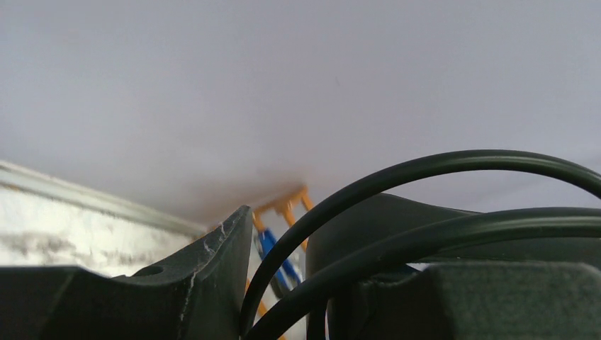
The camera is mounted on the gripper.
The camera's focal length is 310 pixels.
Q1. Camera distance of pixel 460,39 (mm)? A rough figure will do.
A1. 358

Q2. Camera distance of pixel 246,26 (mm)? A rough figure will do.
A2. 325

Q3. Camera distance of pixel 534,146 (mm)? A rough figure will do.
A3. 588

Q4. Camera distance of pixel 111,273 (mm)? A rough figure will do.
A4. 545

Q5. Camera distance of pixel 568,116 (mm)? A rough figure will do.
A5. 511

